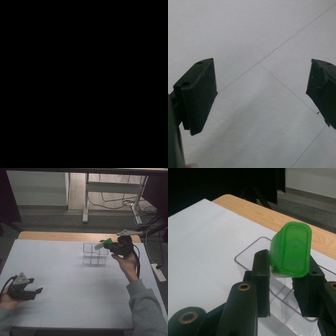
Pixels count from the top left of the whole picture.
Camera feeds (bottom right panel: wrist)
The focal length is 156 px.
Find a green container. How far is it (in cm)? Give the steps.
Position in the image: (291, 249)
Opposite edges: (287, 276), (291, 222)
Size in the image = sqrt((291 - 287)**2 + (276 - 222)**2) = 54 px
Actual size ~ 2.7 cm
Distance = focal length * actual size / size in the image = 156 * 2.7 / 54 = 7.8 cm
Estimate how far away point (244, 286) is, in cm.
7.4
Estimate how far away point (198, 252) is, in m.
0.381
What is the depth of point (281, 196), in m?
1.825
